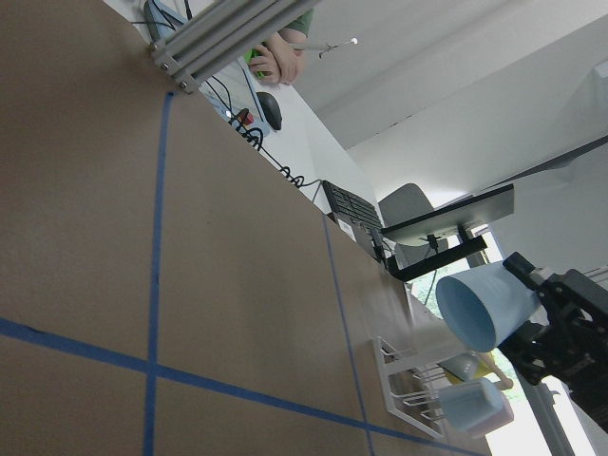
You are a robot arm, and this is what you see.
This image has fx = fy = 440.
3D dist point (264, 336) to point (484, 21): 2.401 m
point (102, 86) distance from lens: 0.448 m
point (444, 115) depth from viewpoint: 2.367 m
